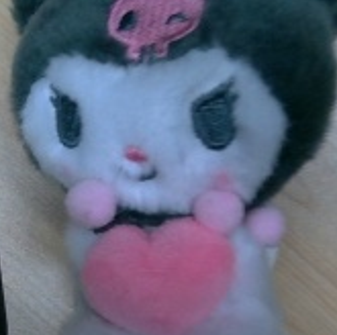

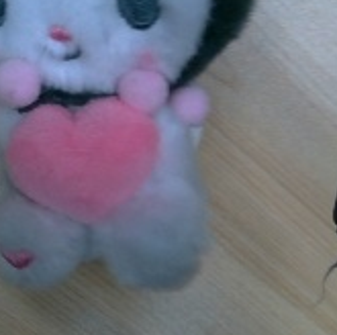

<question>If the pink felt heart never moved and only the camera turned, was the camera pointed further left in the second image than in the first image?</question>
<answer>No.</answer>
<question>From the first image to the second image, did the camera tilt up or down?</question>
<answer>Down.</answer>
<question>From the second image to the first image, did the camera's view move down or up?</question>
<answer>Up.</answer>
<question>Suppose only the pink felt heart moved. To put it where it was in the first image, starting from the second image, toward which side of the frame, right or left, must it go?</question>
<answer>Right.</answer>
